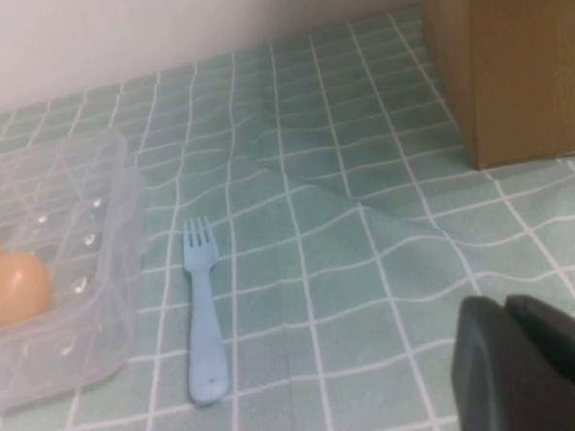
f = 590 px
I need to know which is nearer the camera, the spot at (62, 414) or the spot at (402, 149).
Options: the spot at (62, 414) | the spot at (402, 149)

the spot at (62, 414)

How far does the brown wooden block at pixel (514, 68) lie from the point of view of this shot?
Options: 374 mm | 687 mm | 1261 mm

374 mm

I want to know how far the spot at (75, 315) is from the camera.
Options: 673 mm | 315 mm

315 mm

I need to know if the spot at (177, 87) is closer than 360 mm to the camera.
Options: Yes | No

No

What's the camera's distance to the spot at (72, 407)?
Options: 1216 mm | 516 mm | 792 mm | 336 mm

336 mm

